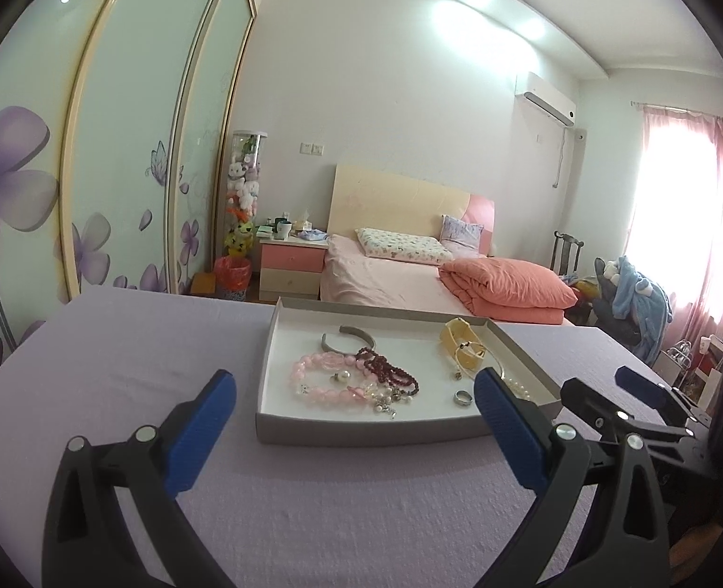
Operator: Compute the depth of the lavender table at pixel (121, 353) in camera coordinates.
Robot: 0.233 metres.
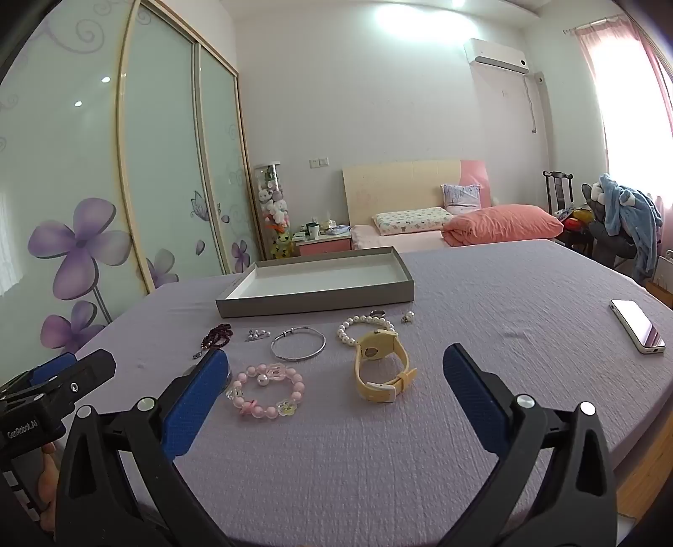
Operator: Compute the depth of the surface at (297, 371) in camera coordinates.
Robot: 0.275 metres.
